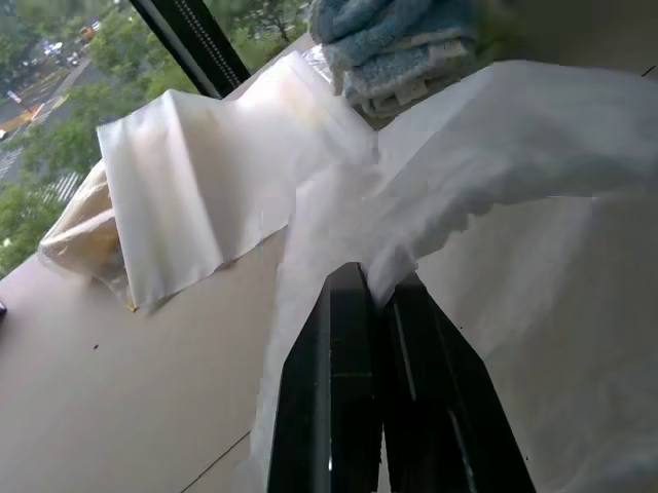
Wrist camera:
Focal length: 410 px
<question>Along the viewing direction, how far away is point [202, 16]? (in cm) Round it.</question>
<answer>77 centimeters</answer>
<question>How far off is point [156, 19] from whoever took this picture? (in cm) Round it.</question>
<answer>79 centimeters</answer>
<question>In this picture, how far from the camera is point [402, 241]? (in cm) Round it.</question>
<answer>8 centimeters</answer>
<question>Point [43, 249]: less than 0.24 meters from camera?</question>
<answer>no</answer>
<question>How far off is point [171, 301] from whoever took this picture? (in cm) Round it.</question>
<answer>30 centimeters</answer>
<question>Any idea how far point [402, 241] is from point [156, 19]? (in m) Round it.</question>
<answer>0.91 meters</answer>
